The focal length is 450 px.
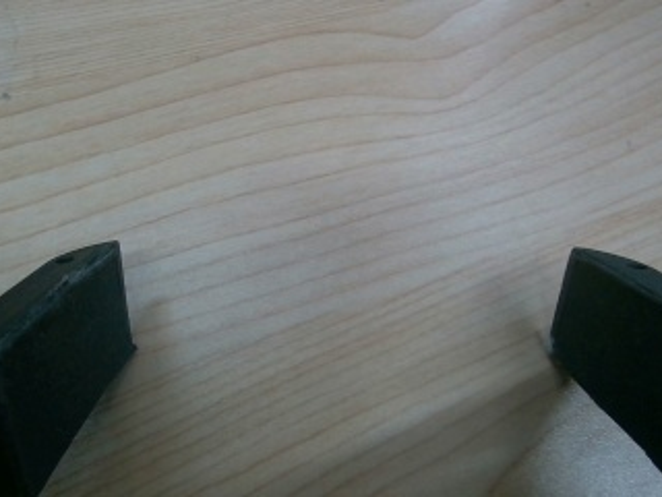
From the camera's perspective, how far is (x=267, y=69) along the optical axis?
0.133m

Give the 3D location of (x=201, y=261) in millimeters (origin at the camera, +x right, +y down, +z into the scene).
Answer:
(-31, 3, 106)

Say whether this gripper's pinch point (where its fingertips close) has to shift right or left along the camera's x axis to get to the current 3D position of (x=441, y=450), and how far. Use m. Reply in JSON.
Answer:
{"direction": "right", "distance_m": 0.021}

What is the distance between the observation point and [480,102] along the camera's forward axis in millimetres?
133

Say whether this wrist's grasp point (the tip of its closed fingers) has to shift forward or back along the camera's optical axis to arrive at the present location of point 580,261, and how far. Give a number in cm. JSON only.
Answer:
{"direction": "back", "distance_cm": 2.9}

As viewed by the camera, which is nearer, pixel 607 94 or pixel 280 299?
pixel 280 299

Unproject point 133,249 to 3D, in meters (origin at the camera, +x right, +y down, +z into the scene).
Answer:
(-0.048, 0.000, 0.106)

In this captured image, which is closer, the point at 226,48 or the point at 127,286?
the point at 127,286

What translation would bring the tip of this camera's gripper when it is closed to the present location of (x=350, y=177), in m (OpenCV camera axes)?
(0.004, -0.026, 0.005)

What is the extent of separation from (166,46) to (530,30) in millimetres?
115

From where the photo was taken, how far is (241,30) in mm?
139

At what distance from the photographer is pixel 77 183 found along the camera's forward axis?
11.2cm

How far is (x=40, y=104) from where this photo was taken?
4.78 inches

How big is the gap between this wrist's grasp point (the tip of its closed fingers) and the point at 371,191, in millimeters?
24

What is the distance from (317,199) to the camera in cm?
11.5

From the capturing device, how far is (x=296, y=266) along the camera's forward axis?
0.352ft

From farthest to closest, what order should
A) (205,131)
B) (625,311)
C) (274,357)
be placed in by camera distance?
(205,131) → (274,357) → (625,311)

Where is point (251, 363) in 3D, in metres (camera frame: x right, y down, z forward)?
(-0.018, 0.025, 0.097)

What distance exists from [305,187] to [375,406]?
56mm

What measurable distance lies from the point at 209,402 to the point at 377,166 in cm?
7.2

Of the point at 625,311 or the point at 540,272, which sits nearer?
the point at 625,311

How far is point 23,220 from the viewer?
10.7 centimetres

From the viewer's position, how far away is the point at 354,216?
114 millimetres

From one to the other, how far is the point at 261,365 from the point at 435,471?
4.1 cm

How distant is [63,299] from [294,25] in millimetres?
113

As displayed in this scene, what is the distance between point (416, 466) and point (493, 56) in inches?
4.66

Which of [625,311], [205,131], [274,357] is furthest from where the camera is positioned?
[205,131]
